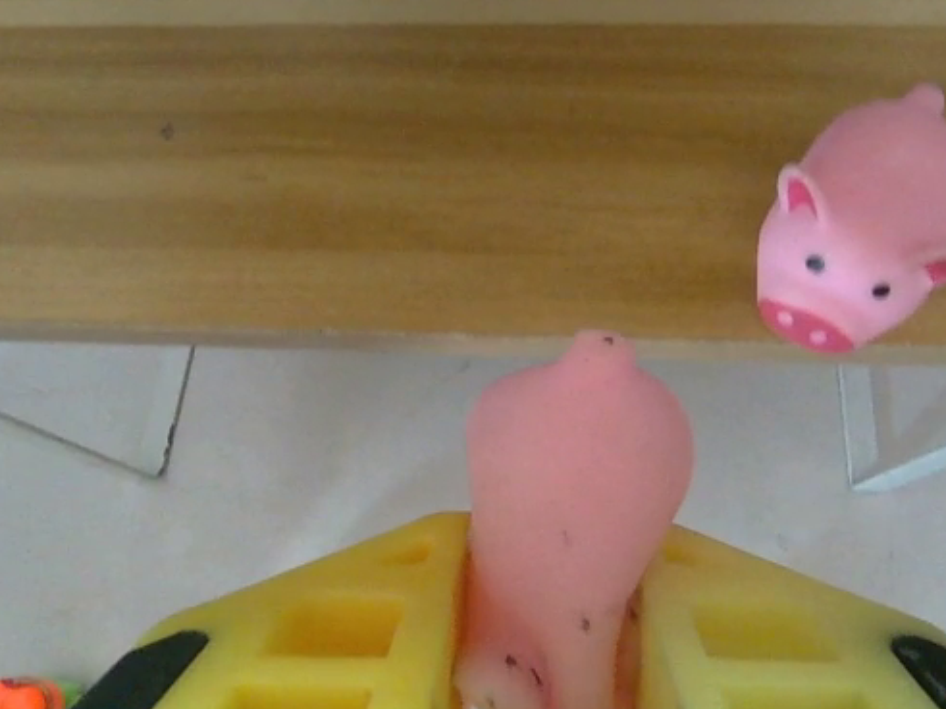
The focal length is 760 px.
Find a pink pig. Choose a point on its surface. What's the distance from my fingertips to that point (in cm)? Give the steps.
Where the fingertips would meet: pixel (550, 553), depth: about 9.4 cm
Pink pig: pixel (575, 496), depth: about 7.7 cm
Ahead = object depth - fingertip depth = 7.7 - 9.4 = -1.7 cm
Right of the fingertips: about 0.2 cm
Down from the fingertips: about -1.2 cm
Straight-line distance = sqrt(ahead^2 + right^2 + down^2) = sqrt((-1.7)^2 + 0.2^2 + (-1.2)^2) = 2.1 cm
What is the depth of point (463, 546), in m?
0.081
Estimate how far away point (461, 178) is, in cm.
16.2
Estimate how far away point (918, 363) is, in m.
0.148
